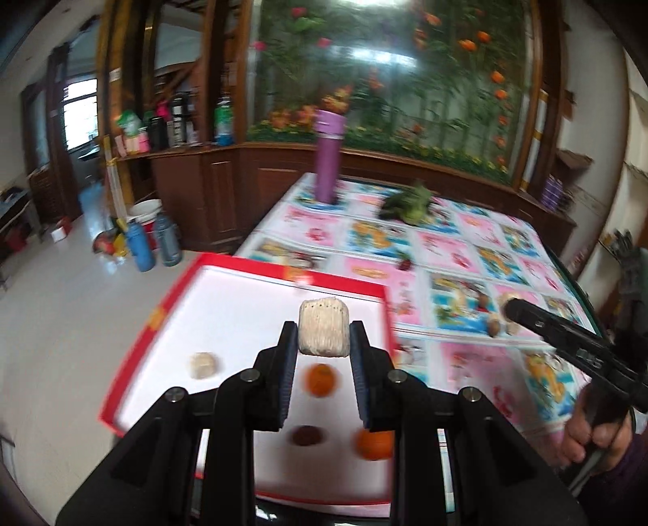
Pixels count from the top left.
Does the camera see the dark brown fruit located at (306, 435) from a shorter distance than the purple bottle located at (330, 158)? Yes
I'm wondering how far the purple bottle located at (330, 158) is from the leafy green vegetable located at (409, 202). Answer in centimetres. 20.1 centimetres
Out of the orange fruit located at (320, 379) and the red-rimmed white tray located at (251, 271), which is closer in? The orange fruit
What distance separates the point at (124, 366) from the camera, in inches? 6.6 inches
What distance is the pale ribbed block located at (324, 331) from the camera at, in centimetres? 11.2 centimetres
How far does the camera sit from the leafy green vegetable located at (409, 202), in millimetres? 487 millimetres
